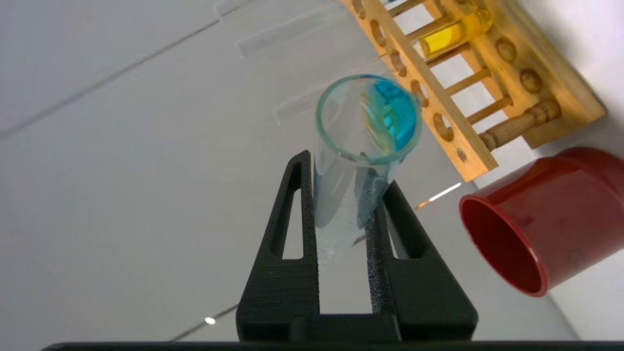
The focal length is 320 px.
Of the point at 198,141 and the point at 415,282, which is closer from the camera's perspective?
the point at 415,282

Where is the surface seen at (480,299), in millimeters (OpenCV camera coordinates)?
(214, 157, 388)

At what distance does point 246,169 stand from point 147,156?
158 millimetres

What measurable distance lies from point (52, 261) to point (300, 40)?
0.495 metres

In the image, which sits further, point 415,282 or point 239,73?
point 239,73

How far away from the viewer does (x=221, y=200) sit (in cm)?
45.4

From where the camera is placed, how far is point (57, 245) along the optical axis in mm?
462

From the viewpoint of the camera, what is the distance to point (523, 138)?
26.4 centimetres

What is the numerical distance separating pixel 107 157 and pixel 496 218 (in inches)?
20.53

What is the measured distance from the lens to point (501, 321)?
38.2cm

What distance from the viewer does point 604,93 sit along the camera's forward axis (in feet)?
0.645

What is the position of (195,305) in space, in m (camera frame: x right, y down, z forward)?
(-0.157, 0.184, 0.433)

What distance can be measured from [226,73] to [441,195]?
0.362 meters

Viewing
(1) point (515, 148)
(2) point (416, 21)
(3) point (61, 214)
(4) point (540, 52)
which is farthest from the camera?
(3) point (61, 214)

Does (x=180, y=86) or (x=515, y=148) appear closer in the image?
(x=515, y=148)

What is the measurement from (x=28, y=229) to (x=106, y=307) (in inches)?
6.80

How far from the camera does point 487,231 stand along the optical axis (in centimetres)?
26.9

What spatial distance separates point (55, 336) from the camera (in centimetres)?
44.3

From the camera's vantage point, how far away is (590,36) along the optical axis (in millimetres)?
187

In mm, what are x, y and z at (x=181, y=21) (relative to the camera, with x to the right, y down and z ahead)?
(-208, -247, 510)

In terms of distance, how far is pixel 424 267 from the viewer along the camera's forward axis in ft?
0.256

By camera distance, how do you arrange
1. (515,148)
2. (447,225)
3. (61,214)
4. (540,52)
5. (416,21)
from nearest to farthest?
(540,52) → (515,148) → (416,21) → (447,225) → (61,214)

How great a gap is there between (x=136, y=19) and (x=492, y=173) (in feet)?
1.904
